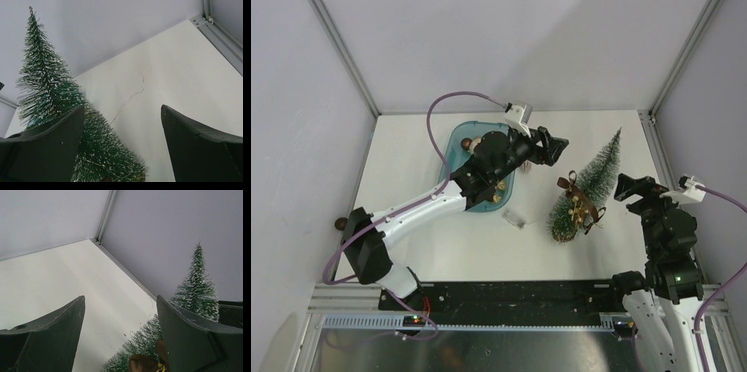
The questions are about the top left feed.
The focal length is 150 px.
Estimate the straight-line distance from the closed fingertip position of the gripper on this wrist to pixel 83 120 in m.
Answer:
0.040

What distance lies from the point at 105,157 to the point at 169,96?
1.090 feet

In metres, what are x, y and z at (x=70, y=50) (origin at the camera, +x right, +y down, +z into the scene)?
(-0.253, -0.200, 0.708)

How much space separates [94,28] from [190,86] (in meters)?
0.459

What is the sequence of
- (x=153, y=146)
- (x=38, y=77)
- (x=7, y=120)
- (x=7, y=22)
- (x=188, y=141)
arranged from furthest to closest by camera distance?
1. (x=7, y=120)
2. (x=7, y=22)
3. (x=153, y=146)
4. (x=38, y=77)
5. (x=188, y=141)

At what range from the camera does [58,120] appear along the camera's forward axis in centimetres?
10.2

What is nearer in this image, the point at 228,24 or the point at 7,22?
the point at 228,24

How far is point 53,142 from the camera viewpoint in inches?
3.34

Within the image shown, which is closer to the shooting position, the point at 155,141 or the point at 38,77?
the point at 38,77

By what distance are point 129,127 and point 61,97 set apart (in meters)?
0.345

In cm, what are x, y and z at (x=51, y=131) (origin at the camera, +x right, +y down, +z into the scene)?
(-4.1, 2.3, 8.4)

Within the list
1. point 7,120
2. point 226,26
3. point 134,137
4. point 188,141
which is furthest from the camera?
point 7,120

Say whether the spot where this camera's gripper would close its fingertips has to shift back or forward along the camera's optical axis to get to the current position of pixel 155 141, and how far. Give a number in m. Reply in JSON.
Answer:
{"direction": "forward", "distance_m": 0.265}

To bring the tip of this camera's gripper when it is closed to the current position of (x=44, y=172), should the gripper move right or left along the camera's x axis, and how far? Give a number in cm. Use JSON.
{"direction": "left", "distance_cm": 4.0}

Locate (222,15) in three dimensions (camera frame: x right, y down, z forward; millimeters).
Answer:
(364, -279, 537)

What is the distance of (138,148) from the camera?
1.402ft

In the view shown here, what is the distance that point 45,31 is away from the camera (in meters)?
0.630

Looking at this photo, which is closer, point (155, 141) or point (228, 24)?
point (155, 141)

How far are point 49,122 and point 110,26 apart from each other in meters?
0.622

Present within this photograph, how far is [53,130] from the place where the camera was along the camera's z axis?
8.5cm

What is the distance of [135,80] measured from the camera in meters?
0.583

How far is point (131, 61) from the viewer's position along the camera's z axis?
2.160ft

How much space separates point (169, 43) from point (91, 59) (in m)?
0.385

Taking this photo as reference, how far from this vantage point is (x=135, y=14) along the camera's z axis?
0.615 m

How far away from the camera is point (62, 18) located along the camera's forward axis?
59.5cm

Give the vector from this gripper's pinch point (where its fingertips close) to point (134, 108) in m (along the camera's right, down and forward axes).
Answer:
(0.041, 0.039, 0.361)

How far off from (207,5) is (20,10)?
0.735 m
